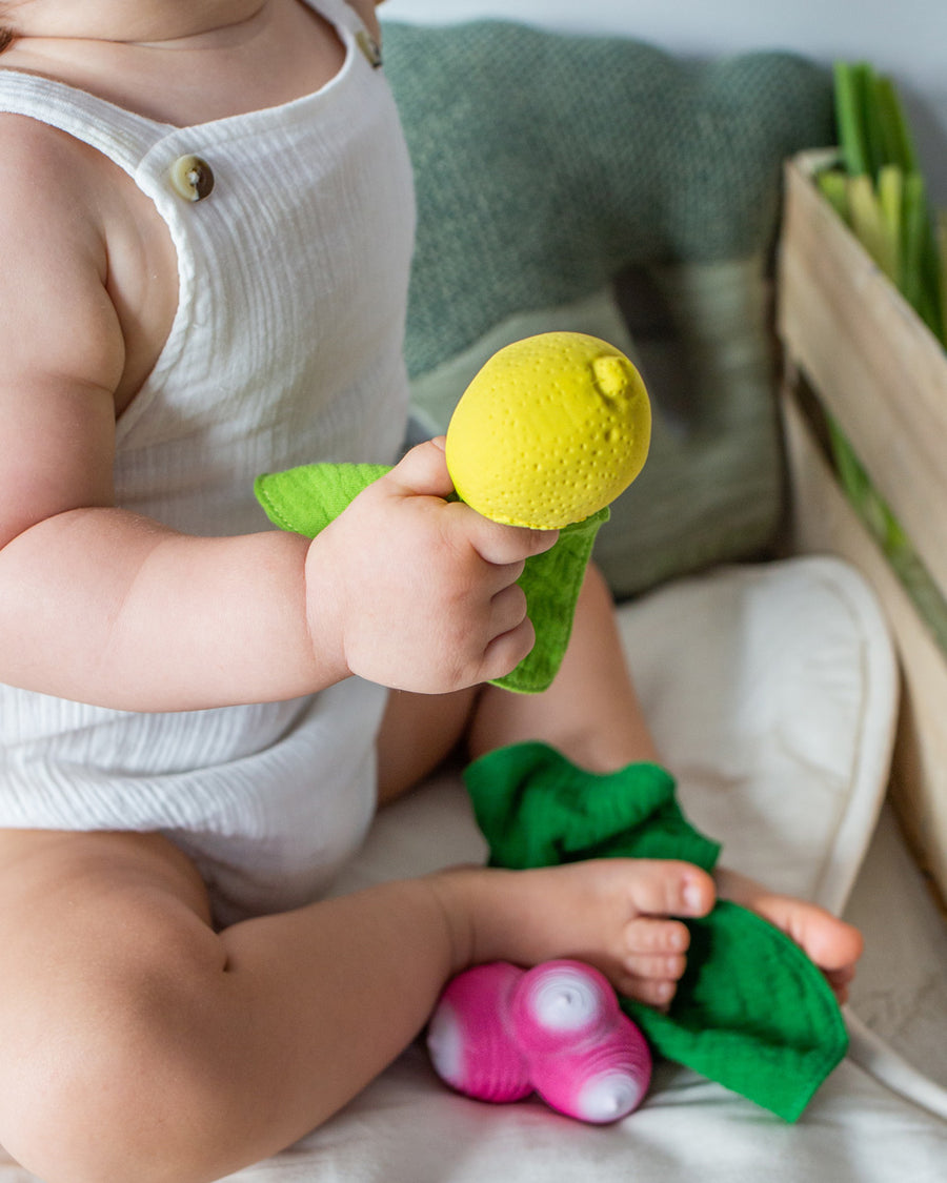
Question: Identify whichever of the teething toy at column 520, row 467 and the green knit cushion lies farther from the camera.
Answer: green knit cushion

Question: Determine the distance from the teething toy at column 520, row 467 to the green knit cushion at column 603, row 219. Report lengths in metres.
Answer: 0.56

